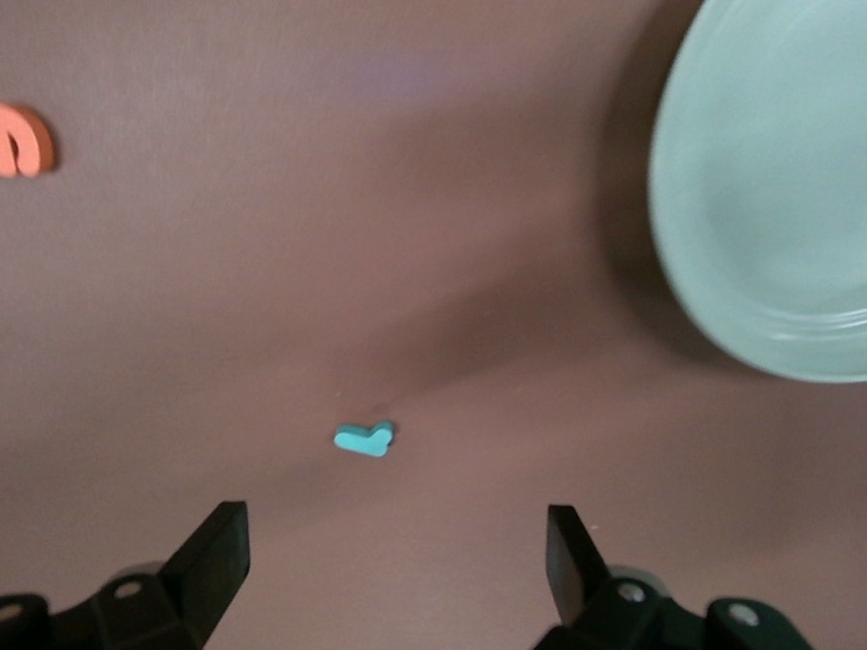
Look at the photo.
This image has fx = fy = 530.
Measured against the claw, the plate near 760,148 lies right.
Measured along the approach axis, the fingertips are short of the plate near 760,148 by five centimetres.
